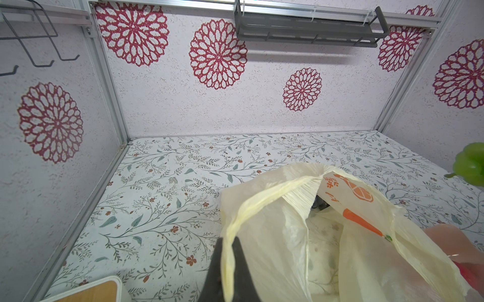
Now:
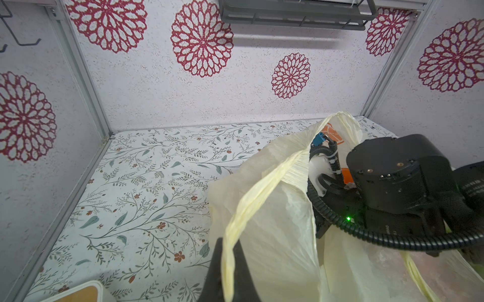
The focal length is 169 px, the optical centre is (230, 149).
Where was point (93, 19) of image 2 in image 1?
[121, 36]
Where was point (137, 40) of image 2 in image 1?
[158, 55]
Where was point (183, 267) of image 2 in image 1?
[194, 271]
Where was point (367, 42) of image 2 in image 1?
[380, 58]
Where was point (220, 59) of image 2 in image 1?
[234, 72]
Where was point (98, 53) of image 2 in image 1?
[123, 66]
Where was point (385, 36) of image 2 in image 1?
[398, 52]
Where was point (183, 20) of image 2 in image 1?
[201, 38]
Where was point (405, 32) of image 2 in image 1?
[418, 48]
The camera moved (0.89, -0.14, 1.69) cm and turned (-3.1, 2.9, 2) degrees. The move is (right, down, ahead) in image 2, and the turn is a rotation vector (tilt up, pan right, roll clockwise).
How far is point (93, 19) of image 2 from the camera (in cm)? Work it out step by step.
Match in image 1: (121, 36)
Lens distortion: small, but non-square pixels can throw off triangulation
Estimated depth ≈ 46.3 cm
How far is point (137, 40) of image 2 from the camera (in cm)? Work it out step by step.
Match in image 1: (158, 55)
Lens distortion: small, but non-square pixels can throw off triangulation
Estimated depth ≈ 51.0 cm
